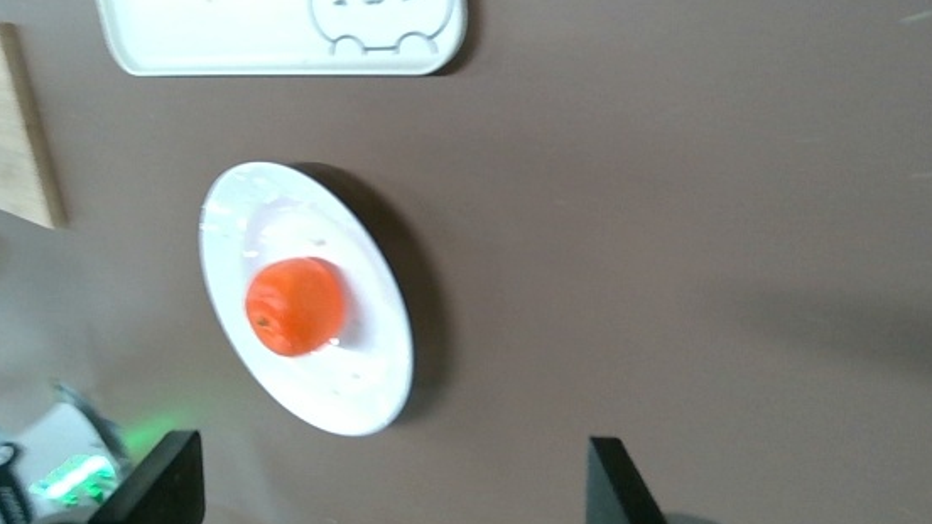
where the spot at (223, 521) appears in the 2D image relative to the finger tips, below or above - Below
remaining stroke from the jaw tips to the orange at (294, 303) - 30.3 cm
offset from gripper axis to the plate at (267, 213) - Left: 12.4 cm / up: 1.8 cm
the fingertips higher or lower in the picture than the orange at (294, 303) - Lower
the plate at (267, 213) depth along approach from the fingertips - 35.4 cm
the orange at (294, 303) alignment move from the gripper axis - Left: 9.3 cm / down: 4.1 cm
